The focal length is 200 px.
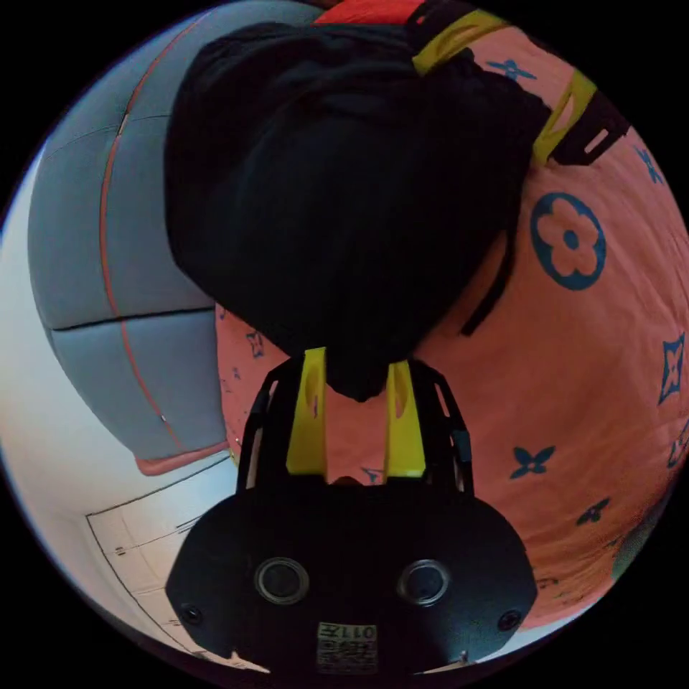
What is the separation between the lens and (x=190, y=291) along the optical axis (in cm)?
40.9
